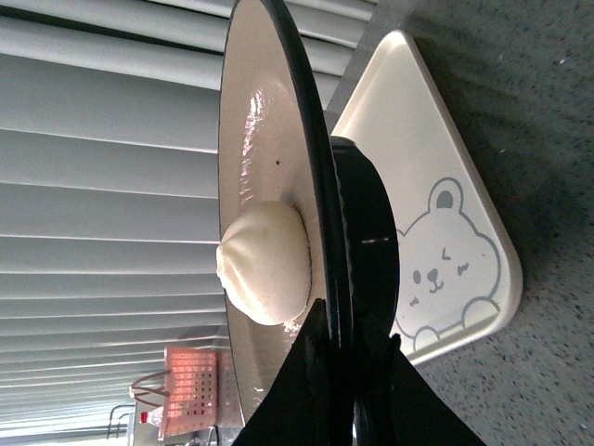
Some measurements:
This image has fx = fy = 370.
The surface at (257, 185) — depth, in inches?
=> The estimated depth of the surface at (257, 185) from the camera is 8.9 in.
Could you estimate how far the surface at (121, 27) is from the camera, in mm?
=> The camera is separated from the surface at (121, 27) by 360 mm.
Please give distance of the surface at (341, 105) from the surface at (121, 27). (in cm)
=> Measured in 3D, the distance from the surface at (341, 105) to the surface at (121, 27) is 24.0 cm.
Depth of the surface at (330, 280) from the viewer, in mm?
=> The surface at (330, 280) is at a depth of 77 mm.
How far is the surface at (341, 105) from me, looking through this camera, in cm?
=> Seen from the camera, the surface at (341, 105) lies at a depth of 42.6 cm.
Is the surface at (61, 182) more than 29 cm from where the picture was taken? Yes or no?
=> yes
